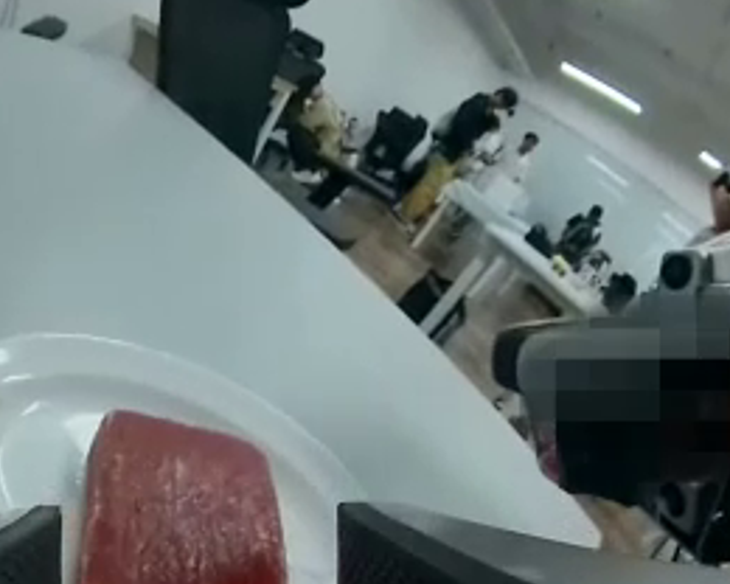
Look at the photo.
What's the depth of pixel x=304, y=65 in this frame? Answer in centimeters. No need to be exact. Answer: 319
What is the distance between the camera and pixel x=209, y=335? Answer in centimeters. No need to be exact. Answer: 22
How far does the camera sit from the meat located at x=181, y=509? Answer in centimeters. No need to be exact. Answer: 11
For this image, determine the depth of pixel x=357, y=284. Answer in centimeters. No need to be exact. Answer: 41
